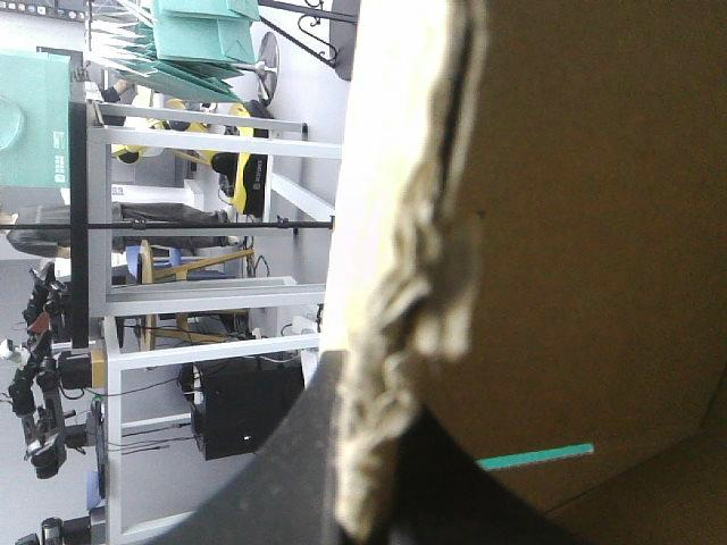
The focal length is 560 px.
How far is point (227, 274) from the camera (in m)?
3.634
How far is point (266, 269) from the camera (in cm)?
347.0
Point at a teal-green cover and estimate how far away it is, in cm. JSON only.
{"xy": [36, 78], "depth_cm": 182.0}
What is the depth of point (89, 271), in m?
1.716
